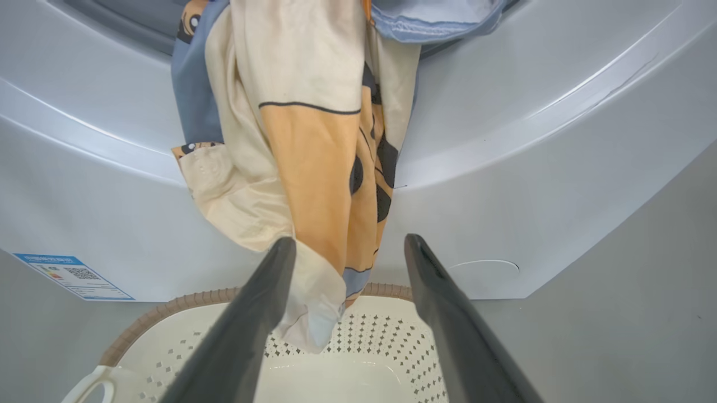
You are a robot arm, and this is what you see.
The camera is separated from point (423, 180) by 0.19m.
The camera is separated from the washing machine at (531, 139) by 0.17m.
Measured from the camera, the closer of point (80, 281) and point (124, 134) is point (124, 134).
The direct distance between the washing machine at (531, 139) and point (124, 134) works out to 0.26m.
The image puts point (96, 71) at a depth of 0.14m.
